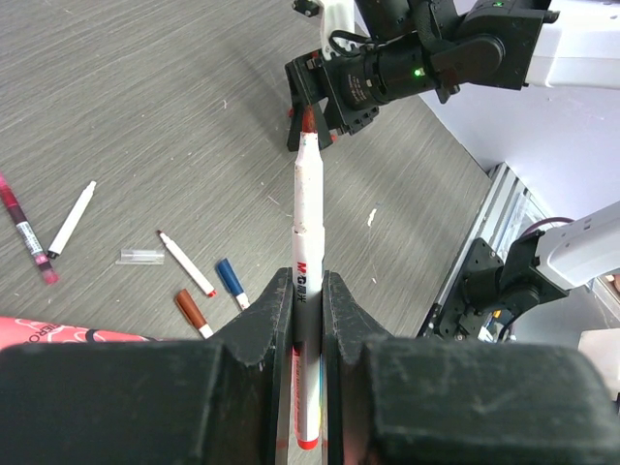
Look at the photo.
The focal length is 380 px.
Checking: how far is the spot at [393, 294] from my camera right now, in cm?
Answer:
The depth is 51.9 cm.
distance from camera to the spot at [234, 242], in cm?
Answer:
Looks like 43.0 cm.
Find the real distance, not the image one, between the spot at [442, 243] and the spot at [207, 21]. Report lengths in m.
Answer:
That's roughly 0.464 m.
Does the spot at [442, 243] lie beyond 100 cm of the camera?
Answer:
Nope.
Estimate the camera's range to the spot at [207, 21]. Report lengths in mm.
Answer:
It's roughly 502 mm from the lens.
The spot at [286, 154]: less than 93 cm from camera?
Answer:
Yep.
